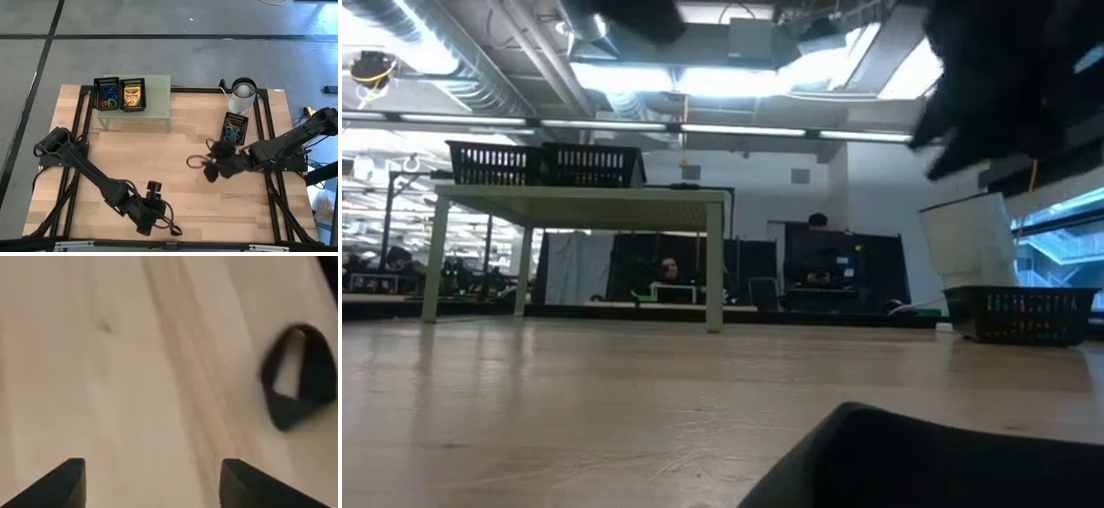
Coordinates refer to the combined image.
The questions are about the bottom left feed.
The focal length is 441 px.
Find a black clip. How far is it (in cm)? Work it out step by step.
Position in the image: (300, 377)
Opposite edges: (262, 384), (335, 365)
Apparent size = √((335 − 262)² + (384 − 365)²) = 75 px
True size ≈ 3.6 cm
Distance from the camera = focal length × true size ÷ apparent size = 441 × 3.6 ÷ 75 = 21.2 cm
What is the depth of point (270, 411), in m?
0.22
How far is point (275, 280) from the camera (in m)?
0.25
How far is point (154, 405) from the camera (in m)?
0.24
